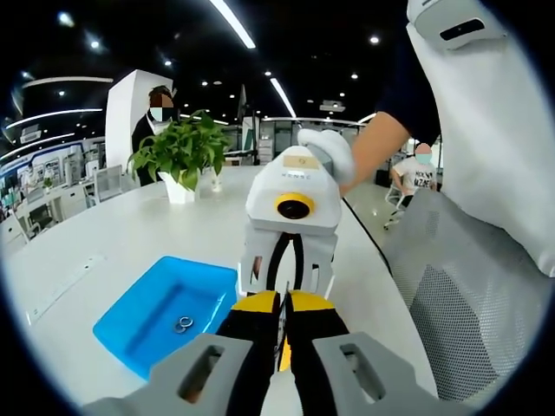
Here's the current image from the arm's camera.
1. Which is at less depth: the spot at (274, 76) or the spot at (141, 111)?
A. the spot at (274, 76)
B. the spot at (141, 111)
B. the spot at (141, 111)
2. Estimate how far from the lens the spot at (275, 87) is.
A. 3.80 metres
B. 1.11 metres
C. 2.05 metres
A. 3.80 metres
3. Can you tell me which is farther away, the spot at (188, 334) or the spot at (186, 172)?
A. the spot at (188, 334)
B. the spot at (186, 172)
B. the spot at (186, 172)
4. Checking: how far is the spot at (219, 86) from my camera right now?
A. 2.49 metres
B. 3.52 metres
B. 3.52 metres
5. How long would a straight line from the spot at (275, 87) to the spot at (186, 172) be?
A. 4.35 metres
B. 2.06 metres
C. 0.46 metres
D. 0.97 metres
A. 4.35 metres
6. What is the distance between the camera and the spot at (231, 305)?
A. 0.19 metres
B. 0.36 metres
A. 0.19 metres
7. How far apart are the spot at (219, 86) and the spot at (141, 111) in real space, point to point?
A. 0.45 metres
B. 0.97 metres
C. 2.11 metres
C. 2.11 metres
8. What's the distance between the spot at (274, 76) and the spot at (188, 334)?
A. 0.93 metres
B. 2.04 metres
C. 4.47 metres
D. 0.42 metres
C. 4.47 metres
